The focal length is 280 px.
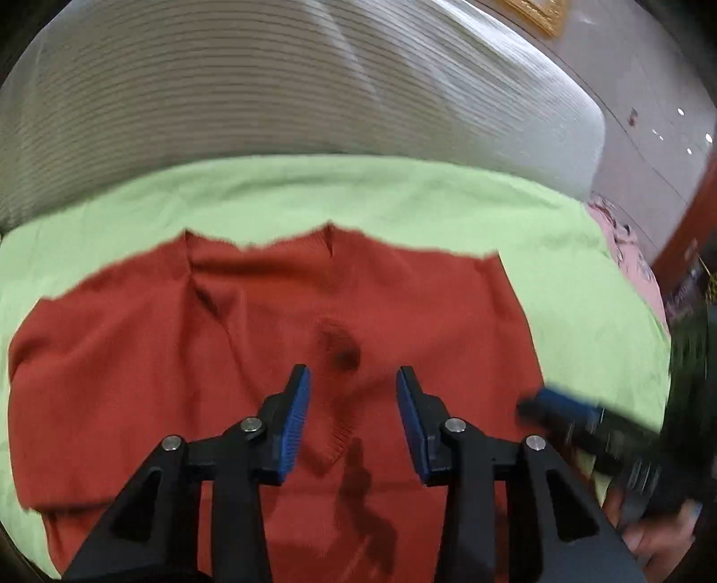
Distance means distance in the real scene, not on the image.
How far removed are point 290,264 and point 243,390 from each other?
0.106 m

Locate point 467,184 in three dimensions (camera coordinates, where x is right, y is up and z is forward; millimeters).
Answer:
(165, 166, 355)

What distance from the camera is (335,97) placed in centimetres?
24.9

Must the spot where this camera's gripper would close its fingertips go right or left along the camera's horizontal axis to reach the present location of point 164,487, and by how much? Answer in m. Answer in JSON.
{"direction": "left", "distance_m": 0.051}

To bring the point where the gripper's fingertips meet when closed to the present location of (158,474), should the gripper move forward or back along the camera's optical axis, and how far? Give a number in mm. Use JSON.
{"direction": "back", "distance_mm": 79}

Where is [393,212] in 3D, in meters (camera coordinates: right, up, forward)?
(0.043, 0.096, 0.298)

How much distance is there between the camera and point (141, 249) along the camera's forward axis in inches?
8.58

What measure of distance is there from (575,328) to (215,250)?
1.254 ft

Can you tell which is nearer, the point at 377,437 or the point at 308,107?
the point at 377,437

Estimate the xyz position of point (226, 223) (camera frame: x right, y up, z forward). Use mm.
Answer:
(-137, 80, 262)

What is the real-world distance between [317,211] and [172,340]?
0.200 metres

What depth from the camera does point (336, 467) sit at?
0.495ft

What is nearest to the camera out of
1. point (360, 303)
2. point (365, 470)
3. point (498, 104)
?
point (365, 470)

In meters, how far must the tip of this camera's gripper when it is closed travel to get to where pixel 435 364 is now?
0.086

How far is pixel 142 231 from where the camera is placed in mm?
225

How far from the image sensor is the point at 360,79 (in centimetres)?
23.9

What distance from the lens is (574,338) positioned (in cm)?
23.2

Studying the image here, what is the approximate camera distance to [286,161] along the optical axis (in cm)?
29.8

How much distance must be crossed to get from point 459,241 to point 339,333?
0.180m

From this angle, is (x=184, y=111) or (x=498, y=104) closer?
(x=184, y=111)

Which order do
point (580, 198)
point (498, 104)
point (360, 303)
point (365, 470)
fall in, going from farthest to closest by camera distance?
point (580, 198), point (498, 104), point (360, 303), point (365, 470)

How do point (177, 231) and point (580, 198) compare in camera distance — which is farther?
point (580, 198)

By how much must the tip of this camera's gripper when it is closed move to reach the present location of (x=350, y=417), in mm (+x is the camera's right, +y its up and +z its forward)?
(-3, -43, 38)

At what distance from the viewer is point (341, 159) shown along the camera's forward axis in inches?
12.30

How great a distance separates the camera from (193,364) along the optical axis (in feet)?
0.558

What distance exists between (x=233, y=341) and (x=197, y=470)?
129 millimetres

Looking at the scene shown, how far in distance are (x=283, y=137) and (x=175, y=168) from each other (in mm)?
144
